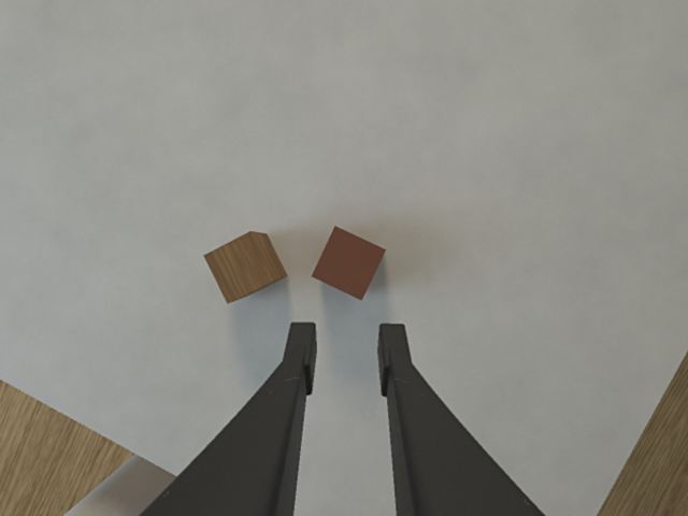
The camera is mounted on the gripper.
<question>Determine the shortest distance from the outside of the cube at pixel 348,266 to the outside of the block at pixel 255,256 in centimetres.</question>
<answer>2.2</answer>
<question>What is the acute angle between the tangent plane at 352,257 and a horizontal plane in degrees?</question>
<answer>0</answer>
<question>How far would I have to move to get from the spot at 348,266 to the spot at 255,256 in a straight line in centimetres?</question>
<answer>5.6</answer>
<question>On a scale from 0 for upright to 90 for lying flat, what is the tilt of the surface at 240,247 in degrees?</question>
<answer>90</answer>
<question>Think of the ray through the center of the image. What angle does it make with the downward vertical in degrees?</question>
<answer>4</answer>
